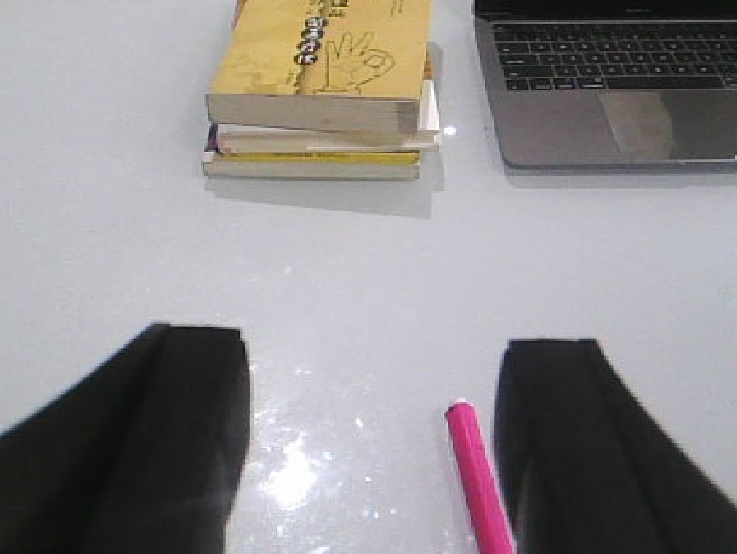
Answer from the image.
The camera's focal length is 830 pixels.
- How far apart are pixel (455, 346) and pixel (565, 529) in real space, point to point?
Options: 41 cm | 72 cm
- 41 cm
- Is pixel (462, 311) out past 90 cm from the camera?
Options: No | Yes
- No
- What's the length of the vector from pixel (46, 9) to pixel (21, 50)?
Options: 14 cm | 3 cm | 7 cm
- 7 cm
- How far is pixel (283, 455) to pixel (205, 193)?
Options: 22 cm | 11 cm
- 22 cm
- whats closer to the camera pixel (455, 346) or pixel (565, 529)
Options: pixel (455, 346) | pixel (565, 529)
- pixel (565, 529)
- In terms of depth, which comes first from the camera: pixel (21, 50) or pixel (205, 193)?
Options: pixel (21, 50) | pixel (205, 193)
- pixel (205, 193)
- What depth does the camera see pixel (283, 455) at?
Options: 66 cm | 44 cm | 100 cm
- 44 cm
- Are the camera and pixel (46, 9) separated by more than 40 cm?
Options: No | Yes
- Yes
